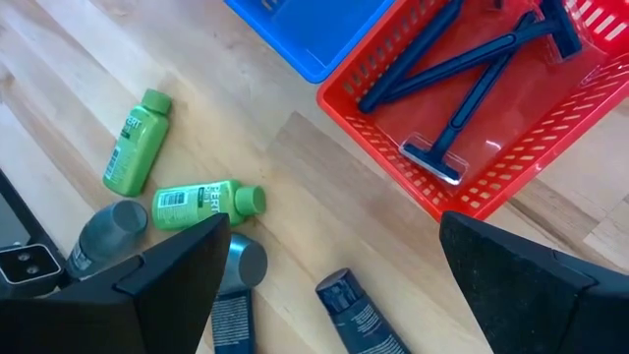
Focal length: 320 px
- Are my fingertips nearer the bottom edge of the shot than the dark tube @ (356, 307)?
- No
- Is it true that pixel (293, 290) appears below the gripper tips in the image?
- Yes
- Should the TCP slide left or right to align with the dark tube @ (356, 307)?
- Right
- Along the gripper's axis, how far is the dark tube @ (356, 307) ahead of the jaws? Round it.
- 7cm
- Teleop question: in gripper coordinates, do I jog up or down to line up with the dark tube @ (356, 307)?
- Down
